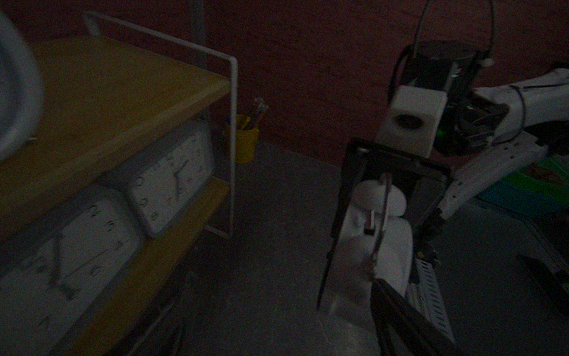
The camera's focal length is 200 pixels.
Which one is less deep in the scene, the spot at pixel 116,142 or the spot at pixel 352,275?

The spot at pixel 352,275

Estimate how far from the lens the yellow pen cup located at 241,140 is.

Around 60.6 cm

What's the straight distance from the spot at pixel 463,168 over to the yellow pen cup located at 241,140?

Around 55.0 cm

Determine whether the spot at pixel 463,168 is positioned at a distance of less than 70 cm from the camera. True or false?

True

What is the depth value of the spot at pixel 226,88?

Around 24.3 cm

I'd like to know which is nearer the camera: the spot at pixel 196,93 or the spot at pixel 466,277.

The spot at pixel 196,93

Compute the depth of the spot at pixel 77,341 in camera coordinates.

Around 18.8 cm

